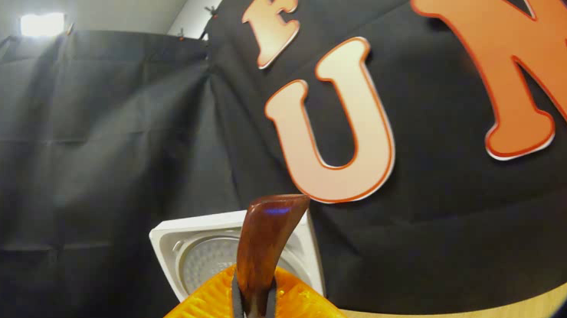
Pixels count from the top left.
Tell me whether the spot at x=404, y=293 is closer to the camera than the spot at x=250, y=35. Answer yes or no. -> Yes.
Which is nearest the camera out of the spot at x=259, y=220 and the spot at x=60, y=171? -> The spot at x=259, y=220.
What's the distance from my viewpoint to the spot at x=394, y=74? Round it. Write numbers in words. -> Fourteen inches.
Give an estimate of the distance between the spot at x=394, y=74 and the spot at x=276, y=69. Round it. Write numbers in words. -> Twelve inches.
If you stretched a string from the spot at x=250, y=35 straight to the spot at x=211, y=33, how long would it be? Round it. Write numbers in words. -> Thirteen inches.
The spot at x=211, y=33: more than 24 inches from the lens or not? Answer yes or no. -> Yes.
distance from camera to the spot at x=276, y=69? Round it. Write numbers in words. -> Twenty-two inches.
